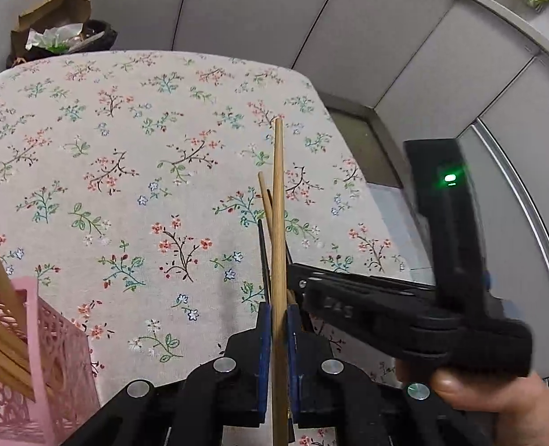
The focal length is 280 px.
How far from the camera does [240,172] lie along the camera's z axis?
0.29 meters

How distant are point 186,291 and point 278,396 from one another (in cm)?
12.1

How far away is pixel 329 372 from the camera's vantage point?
0.07 m

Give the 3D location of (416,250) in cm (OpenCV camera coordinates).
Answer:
(45.8, 8.3, 80.9)

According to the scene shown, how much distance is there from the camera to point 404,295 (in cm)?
11.0

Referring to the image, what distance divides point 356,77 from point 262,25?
0.41 m

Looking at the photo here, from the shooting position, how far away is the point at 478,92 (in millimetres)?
586

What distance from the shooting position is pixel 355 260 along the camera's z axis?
281 mm

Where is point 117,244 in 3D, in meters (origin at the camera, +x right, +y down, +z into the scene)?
(-0.130, 0.015, 0.203)

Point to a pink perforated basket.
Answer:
[52,356]

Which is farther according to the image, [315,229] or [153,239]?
[315,229]

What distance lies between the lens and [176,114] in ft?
0.98

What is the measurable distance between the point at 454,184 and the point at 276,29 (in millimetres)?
840

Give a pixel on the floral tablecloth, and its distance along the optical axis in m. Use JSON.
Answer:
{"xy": [124, 154], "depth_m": 0.247}

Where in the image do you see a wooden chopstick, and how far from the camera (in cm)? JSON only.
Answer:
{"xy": [279, 266], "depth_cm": 13.7}

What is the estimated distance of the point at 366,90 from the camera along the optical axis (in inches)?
37.84

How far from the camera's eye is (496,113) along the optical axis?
0.54m

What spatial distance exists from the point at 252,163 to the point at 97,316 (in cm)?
21.6

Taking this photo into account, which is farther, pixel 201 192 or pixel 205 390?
pixel 201 192

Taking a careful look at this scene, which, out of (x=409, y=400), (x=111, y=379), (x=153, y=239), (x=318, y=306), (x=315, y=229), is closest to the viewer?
(x=409, y=400)
